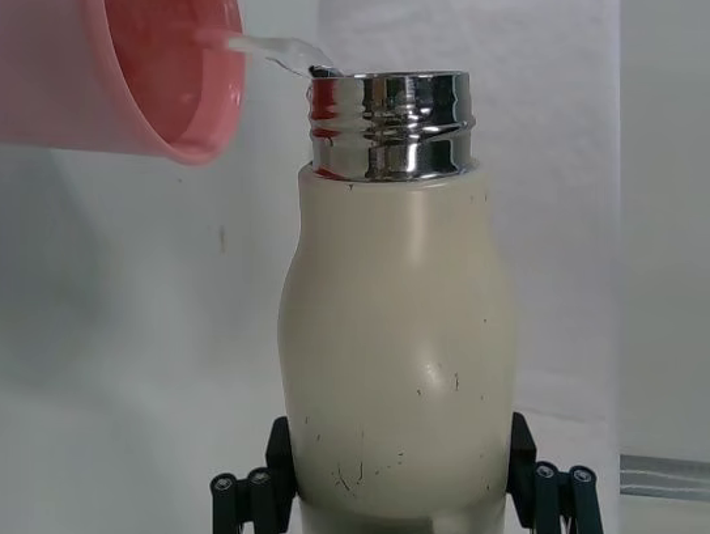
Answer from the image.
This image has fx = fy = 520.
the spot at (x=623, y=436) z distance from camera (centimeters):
68.2
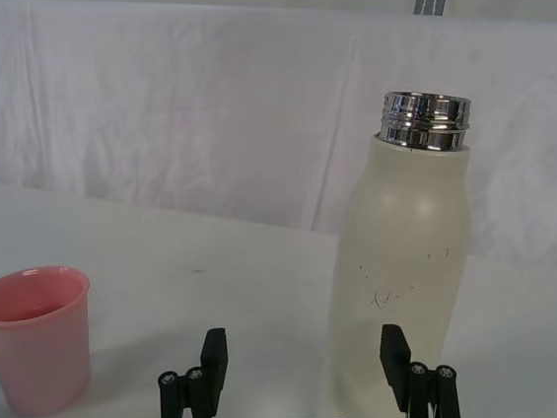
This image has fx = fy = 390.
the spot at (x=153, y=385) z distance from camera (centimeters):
29.4
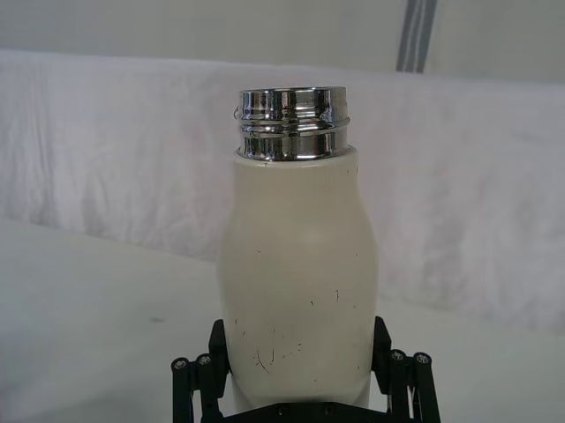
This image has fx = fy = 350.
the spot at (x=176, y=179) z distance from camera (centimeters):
59.9
